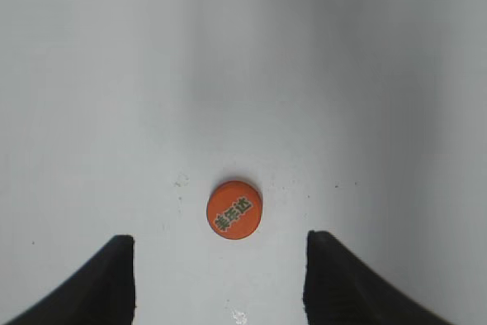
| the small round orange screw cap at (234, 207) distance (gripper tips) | 0.072 metres |
